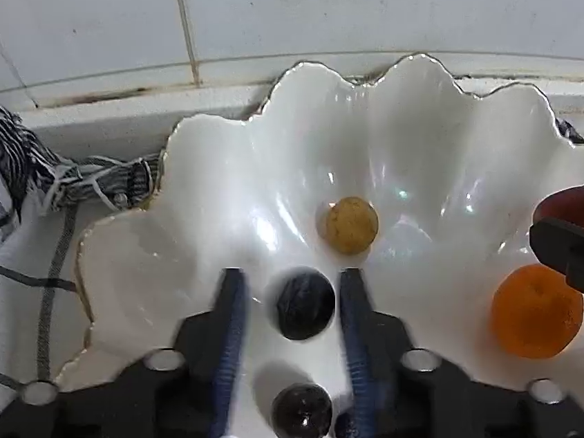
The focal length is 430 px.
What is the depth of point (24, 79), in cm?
20.8
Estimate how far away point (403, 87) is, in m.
0.210
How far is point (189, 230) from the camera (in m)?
0.174
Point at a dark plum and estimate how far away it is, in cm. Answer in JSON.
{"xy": [303, 303], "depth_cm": 10.6}
